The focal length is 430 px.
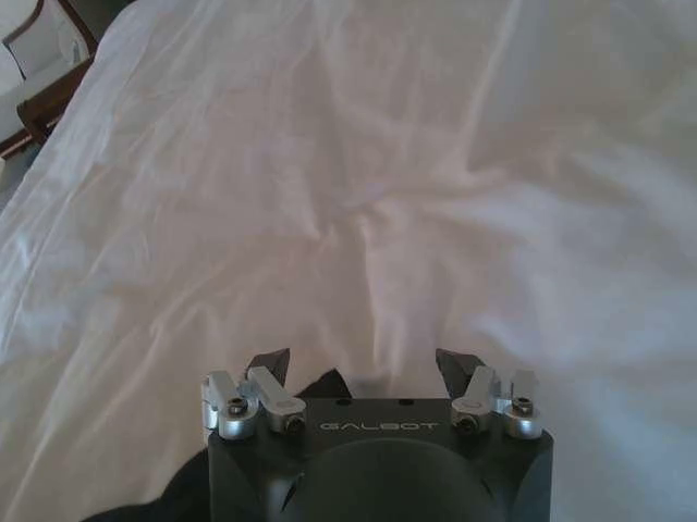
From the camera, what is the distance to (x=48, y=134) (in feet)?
4.972

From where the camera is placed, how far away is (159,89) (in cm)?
68.0

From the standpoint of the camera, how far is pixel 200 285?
1.191 ft

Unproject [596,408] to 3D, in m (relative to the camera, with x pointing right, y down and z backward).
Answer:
(0.107, 0.061, -0.180)

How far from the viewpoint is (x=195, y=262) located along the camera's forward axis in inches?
15.20

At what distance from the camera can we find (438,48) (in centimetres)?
38.9

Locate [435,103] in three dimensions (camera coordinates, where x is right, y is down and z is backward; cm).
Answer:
(7.6, -13.5, -35.4)

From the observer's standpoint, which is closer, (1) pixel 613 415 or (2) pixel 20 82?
(1) pixel 613 415

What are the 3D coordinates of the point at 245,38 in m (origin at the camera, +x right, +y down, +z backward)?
(-0.146, -0.339, -0.631)

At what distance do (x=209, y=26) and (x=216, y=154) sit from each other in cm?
42.3

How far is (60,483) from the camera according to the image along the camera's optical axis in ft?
0.979

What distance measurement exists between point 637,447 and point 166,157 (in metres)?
0.529

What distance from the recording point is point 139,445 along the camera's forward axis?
287 mm

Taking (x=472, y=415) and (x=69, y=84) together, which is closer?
(x=472, y=415)

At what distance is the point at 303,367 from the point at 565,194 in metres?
0.181

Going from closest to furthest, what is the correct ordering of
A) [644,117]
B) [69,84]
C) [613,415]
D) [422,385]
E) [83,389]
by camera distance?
1. [613,415]
2. [422,385]
3. [644,117]
4. [83,389]
5. [69,84]

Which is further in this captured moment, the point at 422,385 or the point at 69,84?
the point at 69,84

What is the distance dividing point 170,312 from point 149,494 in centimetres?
14.0

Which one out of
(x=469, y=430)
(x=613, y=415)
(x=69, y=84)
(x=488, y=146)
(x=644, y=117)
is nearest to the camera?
(x=469, y=430)

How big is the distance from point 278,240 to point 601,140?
0.784 feet

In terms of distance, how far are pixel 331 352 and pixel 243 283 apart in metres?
0.114

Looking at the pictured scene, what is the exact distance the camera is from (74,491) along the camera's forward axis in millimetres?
289

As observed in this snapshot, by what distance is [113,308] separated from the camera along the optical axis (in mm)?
398
